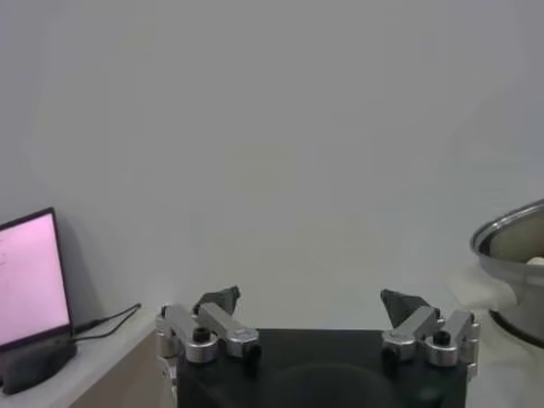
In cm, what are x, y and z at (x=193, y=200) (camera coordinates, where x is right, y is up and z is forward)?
(-14.8, 0.7, 70.4)

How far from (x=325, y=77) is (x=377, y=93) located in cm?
9.8

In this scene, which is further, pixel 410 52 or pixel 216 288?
pixel 216 288

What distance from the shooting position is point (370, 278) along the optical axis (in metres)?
0.661

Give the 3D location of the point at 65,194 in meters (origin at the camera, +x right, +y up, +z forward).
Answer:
(-0.404, 0.018, 0.743)

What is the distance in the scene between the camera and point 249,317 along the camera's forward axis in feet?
2.305

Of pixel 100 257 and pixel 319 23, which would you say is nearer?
pixel 319 23

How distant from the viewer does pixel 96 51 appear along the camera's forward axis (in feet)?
2.345

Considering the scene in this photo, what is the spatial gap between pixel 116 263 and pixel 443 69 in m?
0.709

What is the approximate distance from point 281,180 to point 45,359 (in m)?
0.440

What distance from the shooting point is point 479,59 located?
60.3 centimetres

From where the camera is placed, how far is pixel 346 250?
2.182 ft

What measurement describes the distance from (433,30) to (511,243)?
15.72 inches

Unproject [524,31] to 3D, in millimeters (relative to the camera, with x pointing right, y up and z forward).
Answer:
(430, 293, 587)

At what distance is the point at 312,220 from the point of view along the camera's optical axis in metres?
0.671

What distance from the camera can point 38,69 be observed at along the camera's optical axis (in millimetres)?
735

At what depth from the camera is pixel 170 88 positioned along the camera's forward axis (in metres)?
0.697

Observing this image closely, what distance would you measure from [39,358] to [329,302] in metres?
0.451

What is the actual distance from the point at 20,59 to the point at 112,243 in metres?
0.399

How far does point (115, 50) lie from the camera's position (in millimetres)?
709

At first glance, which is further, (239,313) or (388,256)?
(239,313)
